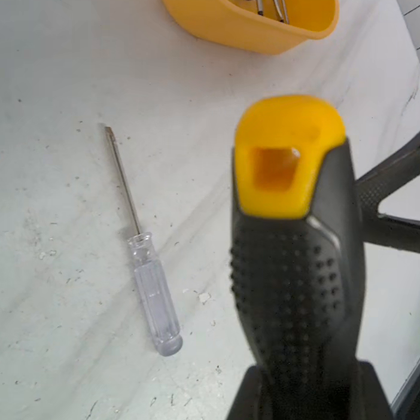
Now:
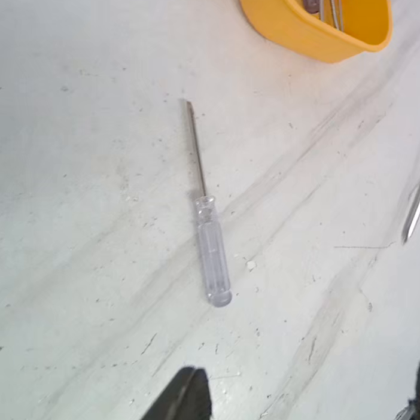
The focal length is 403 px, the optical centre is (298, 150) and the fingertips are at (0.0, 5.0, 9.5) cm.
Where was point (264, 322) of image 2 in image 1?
[225, 357]
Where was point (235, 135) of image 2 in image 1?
[170, 154]
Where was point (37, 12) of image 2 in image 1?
out of view
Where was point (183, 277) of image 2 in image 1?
[122, 330]
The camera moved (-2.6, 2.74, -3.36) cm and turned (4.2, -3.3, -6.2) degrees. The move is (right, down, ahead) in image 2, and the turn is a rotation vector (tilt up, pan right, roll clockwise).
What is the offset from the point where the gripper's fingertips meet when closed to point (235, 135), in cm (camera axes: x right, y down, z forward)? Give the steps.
Match in image 1: (170, 154)
Lens distortion: small
Without the rotation = (170, 154) rotated by (-4.2, 3.3, 6.2) degrees = (194, 171)
Shift in x = 194 - 235 = -41 px
Pixels from centre = 194 - 298 = -104 px
Depth = (focal length * move right - pixels from centre * move ahead) / shift = (403 * (-2.6) - (-104) * (-3.36)) / (-41) = (-1047.8 - 349.44) / (-41) = -1397.24 / (-41) = 34.1 cm
Right of the camera = (x - centre x) * depth / focal length = (235 - 298) * 34.1 / 403 = -5.3 cm
Down from the camera = (y - centre y) * depth / focal length = (135 - 150) * 34.1 / 403 = -1.3 cm
From the fingertips = (right, down, depth) - fingertips = (-5.3, -1.3, 34.1) - (0.0, 5.0, 9.5) = (-5.3, -6.3, 24.6) cm
Is that point where the fingertips would close? no
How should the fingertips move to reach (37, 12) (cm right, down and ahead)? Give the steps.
Match in image 1: out of view, so can't triangulate
Depth by eye ~ 25.7 cm
Right of the camera ~ -16.7 cm
Down from the camera ~ -8.2 cm
From the fingertips = (right, down, depth) - fingertips = (-16.7, -8.2, 25.7) - (0.0, 5.0, 9.5) = (-16.7, -13.2, 16.2) cm
Is that point where the fingertips would close? no
